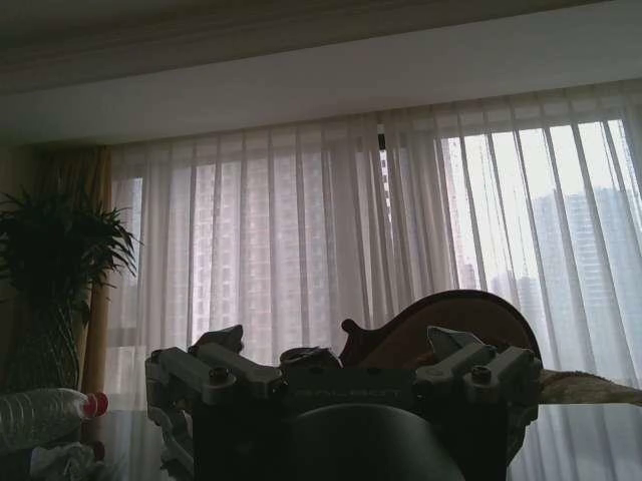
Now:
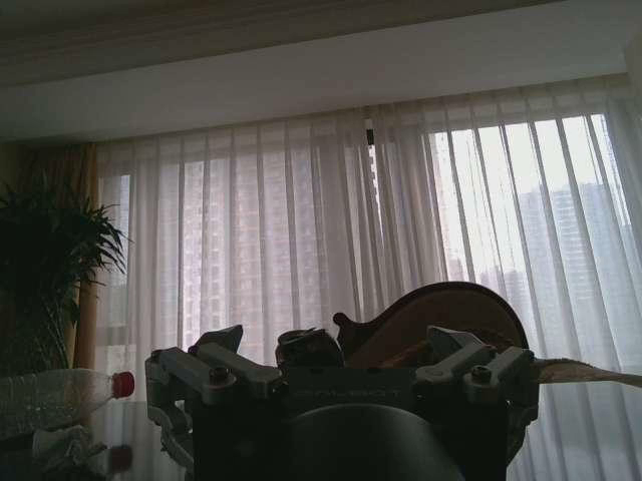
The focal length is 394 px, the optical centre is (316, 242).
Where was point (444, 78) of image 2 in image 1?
[457, 83]
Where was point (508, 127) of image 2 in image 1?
[522, 133]
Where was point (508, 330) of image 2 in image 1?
[518, 338]
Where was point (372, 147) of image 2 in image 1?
[384, 152]
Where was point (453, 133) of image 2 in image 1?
[466, 139]
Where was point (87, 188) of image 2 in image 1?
[101, 190]
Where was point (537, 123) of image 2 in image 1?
[552, 129]
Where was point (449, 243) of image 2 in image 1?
[461, 249]
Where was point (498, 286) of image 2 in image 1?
[510, 294]
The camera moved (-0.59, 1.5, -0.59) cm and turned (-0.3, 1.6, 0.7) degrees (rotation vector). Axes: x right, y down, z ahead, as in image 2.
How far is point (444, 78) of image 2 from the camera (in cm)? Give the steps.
Match in image 1: (457, 83)
Lens distortion: small
Without the rotation = (457, 83) rotated by (0.3, -1.6, -0.7) degrees = (443, 80)
Parallax in y = 80 - 78 = 2 px, too small to triangulate
Depth by eye ≈ 226.0 cm
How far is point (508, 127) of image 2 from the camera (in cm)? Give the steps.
Match in image 1: (522, 133)
Lens distortion: small
Without the rotation = (522, 133) rotated by (0.3, -1.6, -0.7) degrees = (507, 130)
Parallax in y = 130 - 127 = 3 px, too small to triangulate
Depth by eye ≈ 255.4 cm
